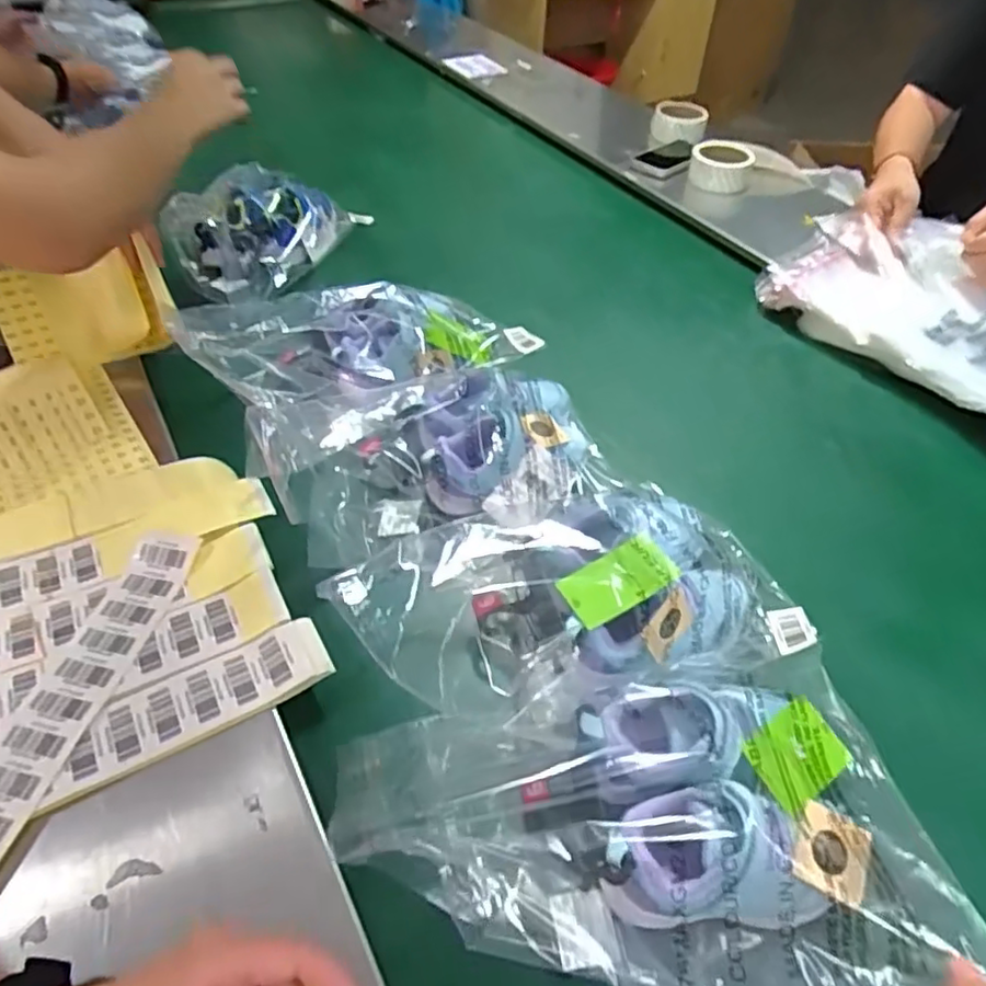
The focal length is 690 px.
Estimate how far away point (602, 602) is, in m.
0.459
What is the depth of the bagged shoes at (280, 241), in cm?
93.3
